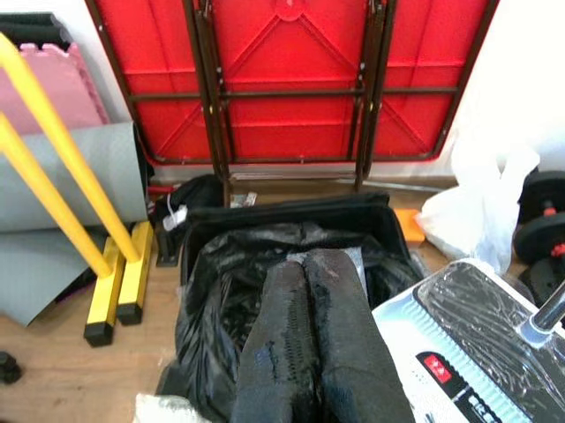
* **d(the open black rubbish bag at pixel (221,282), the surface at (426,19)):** 73 cm
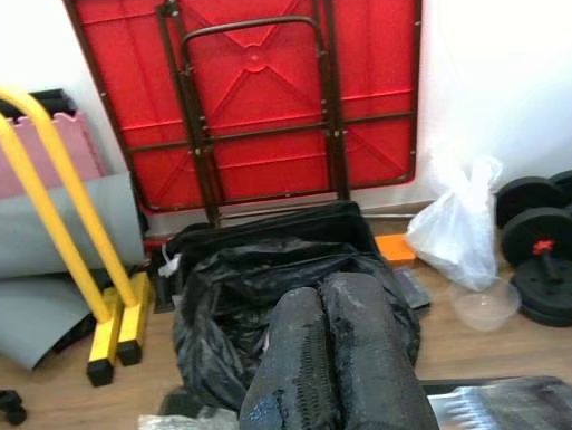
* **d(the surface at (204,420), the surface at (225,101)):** 82 cm
